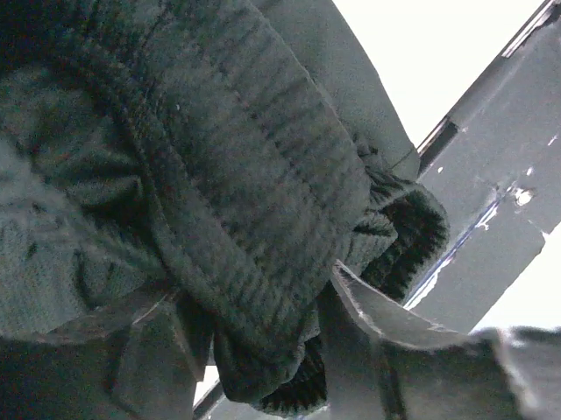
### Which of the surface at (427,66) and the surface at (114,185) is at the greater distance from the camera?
the surface at (427,66)

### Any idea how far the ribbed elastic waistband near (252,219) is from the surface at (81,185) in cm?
5.8 cm

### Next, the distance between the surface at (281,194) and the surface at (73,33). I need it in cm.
8.6 cm

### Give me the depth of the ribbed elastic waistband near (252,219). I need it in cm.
11.6 cm

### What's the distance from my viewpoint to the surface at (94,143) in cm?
12.3 cm

